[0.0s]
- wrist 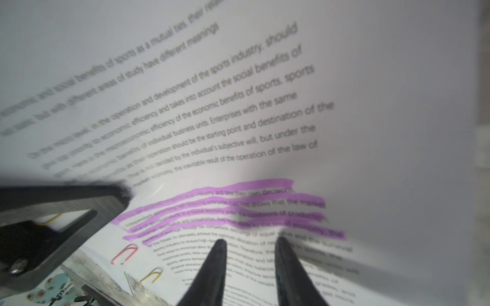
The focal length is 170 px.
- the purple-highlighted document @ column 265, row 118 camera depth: 7 centimetres
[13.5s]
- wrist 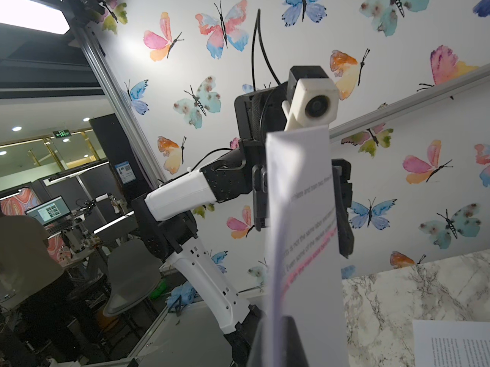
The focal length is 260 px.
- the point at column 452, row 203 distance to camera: 63 centimetres
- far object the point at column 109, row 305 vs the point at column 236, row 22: the point at column 109, row 305
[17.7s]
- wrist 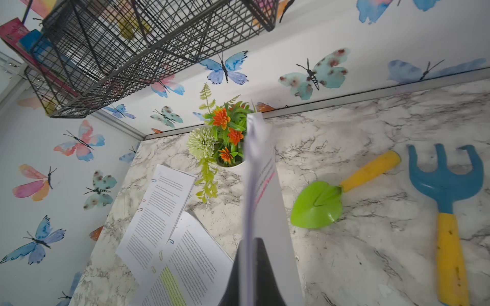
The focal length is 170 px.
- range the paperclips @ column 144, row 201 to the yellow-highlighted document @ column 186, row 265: 30 centimetres
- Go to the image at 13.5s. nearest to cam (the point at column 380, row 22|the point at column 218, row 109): the point at column 380, row 22
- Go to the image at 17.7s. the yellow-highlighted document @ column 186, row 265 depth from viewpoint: 42 centimetres
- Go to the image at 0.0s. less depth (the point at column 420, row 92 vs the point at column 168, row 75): the point at column 420, row 92
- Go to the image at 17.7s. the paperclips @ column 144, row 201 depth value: 61 centimetres
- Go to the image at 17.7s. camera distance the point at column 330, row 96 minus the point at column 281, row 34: 9 centimetres
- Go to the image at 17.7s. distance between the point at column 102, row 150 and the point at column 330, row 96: 90 centimetres
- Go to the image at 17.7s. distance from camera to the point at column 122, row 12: 34 centimetres
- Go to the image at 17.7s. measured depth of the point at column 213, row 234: 41 centimetres
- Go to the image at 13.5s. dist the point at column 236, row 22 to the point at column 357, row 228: 63 centimetres
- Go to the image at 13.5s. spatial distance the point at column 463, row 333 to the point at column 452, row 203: 32 centimetres
